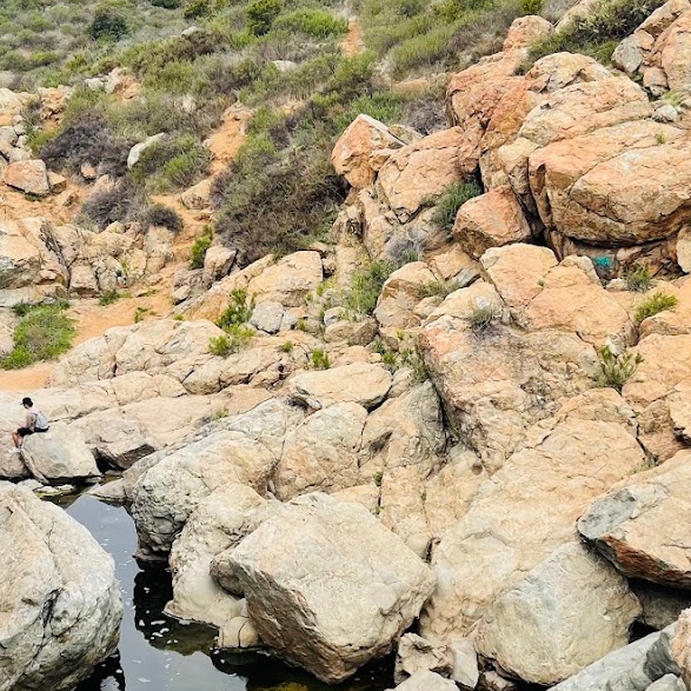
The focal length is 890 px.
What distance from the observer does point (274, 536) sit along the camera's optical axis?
10.2m

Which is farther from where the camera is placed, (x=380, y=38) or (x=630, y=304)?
(x=380, y=38)

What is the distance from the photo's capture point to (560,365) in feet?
40.0

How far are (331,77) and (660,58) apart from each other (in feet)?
42.4

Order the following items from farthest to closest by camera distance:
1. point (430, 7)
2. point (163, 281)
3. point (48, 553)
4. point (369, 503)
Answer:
point (430, 7), point (163, 281), point (369, 503), point (48, 553)

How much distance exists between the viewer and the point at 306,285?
65.3 ft

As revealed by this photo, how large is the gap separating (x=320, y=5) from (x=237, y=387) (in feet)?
77.5

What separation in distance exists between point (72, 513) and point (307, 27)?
23.7m

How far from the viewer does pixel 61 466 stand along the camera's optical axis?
15.2 metres

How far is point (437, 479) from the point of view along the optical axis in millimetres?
12141

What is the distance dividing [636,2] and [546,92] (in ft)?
13.6

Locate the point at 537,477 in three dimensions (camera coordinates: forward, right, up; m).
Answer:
(11.02, 2.36, -1.62)

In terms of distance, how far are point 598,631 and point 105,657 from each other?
536 centimetres

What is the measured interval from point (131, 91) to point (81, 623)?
89.2ft

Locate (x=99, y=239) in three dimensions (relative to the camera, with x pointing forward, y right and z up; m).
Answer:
(26.03, -7.22, 3.11)

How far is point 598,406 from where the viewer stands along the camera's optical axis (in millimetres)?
11571

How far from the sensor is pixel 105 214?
90.3 feet

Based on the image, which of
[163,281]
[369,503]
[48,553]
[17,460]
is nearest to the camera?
[48,553]

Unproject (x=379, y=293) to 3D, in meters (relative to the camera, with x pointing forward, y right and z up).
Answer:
(17.86, 0.68, 1.03)

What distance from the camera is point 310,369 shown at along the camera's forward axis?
669 inches

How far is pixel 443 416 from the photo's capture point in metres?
13.0

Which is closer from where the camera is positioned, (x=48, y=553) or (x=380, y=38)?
(x=48, y=553)
